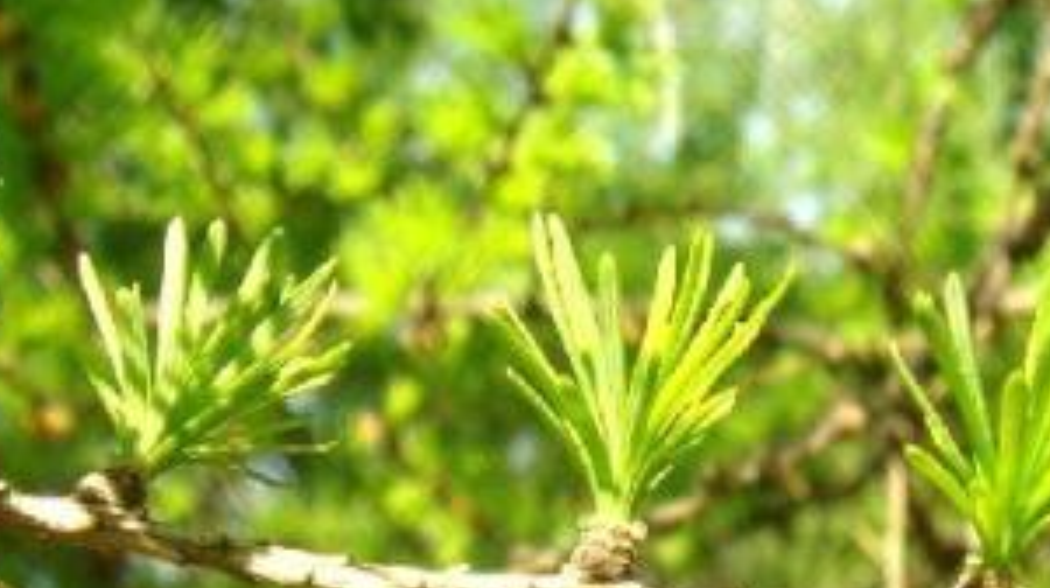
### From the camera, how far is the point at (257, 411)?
roughly 19.6cm

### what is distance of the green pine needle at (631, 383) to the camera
roughly 18.8cm

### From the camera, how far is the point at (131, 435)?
roughly 19.5cm

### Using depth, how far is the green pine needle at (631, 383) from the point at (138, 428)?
roughly 3.6cm

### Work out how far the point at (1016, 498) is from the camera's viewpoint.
roughly 18.2cm

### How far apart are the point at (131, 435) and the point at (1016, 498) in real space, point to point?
roughly 6.3cm

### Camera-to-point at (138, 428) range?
roughly 19.5cm

